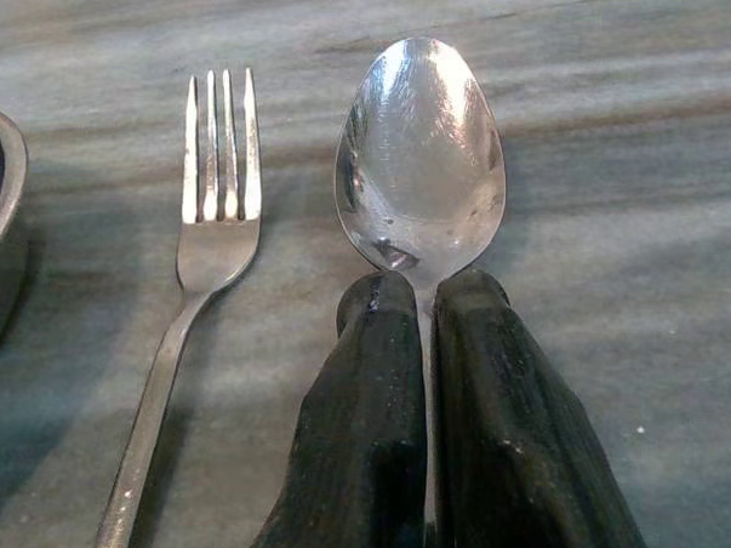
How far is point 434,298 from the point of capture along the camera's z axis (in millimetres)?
103

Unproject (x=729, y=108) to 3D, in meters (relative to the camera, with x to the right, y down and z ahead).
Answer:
(0.100, -0.045, 0.133)

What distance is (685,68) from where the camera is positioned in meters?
0.15

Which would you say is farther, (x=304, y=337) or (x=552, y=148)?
(x=552, y=148)

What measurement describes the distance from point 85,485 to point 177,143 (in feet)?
0.33

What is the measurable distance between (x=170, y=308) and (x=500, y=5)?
166mm

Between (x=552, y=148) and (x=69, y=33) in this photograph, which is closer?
(x=552, y=148)

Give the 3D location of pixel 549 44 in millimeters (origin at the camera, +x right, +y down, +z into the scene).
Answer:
(63, -78, 165)

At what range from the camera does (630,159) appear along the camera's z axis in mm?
124

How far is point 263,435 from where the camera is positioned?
89mm

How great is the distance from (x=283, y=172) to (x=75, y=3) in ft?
0.65

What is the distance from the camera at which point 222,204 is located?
0.13m

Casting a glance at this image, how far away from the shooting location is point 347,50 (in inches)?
7.00

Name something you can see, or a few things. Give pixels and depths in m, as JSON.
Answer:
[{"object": "spoon", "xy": [421, 159], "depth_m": 0.125}, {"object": "fork", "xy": [212, 212], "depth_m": 0.126}, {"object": "table", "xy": [611, 164], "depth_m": 0.124}]

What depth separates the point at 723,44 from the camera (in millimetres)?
152

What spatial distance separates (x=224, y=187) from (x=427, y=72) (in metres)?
0.06

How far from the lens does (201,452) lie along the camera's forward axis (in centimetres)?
8.8

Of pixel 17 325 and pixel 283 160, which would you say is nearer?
pixel 17 325
